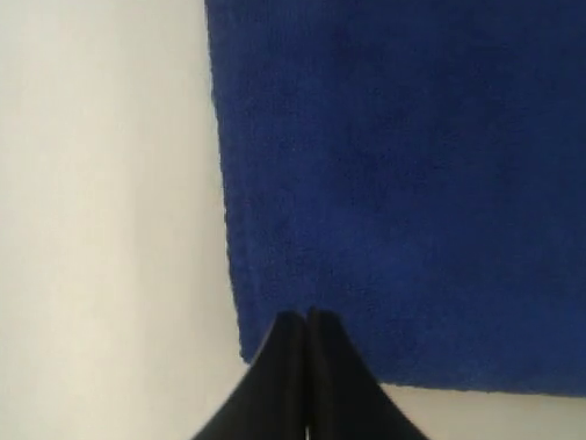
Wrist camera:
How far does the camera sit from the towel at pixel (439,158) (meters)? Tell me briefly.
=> The towel at pixel (439,158) sits 0.166 meters from the camera.
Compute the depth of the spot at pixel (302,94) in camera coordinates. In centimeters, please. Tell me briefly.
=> The z-distance from the camera to the spot at pixel (302,94) is 16.0 centimeters.
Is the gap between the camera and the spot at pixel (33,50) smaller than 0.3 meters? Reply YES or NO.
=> YES
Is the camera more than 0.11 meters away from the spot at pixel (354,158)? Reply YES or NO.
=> YES
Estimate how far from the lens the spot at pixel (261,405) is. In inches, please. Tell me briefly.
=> The camera is separated from the spot at pixel (261,405) by 3.2 inches.
